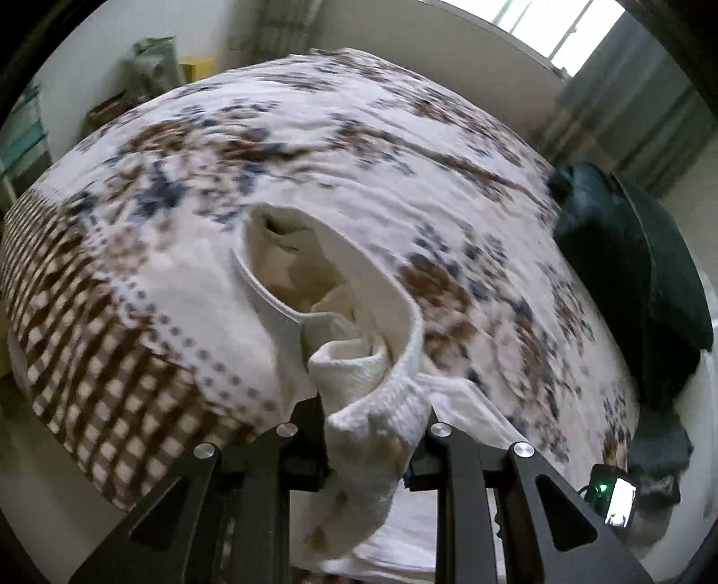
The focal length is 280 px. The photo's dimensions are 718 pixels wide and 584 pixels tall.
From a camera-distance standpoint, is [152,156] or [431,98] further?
[431,98]

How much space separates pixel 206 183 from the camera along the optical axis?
1.059ft

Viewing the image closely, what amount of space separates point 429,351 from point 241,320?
0.217 metres

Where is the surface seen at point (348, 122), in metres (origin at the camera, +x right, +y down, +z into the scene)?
(-0.028, -0.409, 0.519)

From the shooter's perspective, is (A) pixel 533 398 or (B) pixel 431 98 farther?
(B) pixel 431 98

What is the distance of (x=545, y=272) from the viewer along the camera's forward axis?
53.6 cm

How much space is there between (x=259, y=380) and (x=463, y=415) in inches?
9.27

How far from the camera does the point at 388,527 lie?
0.201 meters

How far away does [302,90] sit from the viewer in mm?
558

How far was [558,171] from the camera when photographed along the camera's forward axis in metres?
0.795

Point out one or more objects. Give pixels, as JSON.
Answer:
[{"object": "window", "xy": [560, 27]}, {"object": "dark garment", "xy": [628, 279]}]

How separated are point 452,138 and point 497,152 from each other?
0.228m

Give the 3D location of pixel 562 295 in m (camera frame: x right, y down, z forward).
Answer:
(0.475, -0.023, 0.525)

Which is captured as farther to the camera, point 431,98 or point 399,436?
point 431,98

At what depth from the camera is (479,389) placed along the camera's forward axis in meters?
0.323

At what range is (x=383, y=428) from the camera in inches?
2.71

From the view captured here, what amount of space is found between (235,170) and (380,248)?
0.254 metres

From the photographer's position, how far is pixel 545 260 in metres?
0.560
